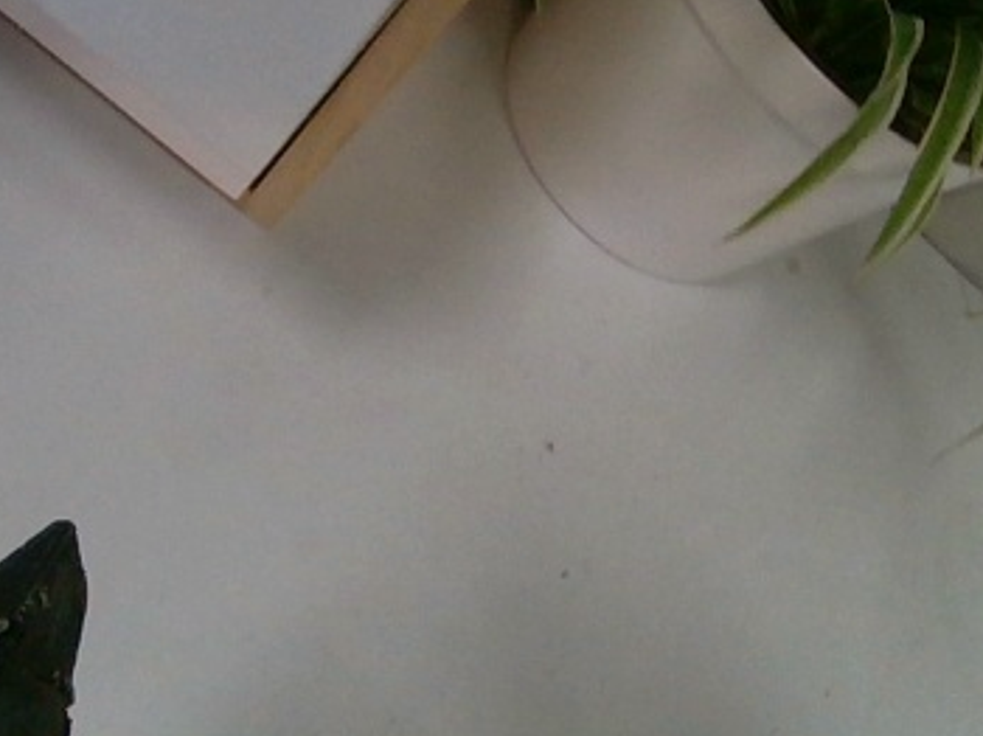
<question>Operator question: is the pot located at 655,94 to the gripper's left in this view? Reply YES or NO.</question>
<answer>NO</answer>
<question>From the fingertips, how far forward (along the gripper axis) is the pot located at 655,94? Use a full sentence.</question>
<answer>The approach depth from the fingertips to the pot located at 655,94 is about 28.9cm.</answer>
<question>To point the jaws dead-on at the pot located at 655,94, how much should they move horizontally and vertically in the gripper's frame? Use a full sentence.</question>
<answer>The in-plane displacement from the gripper axis to the pot located at 655,94 amounts to 6.7cm to the right and 5.9cm down.</answer>
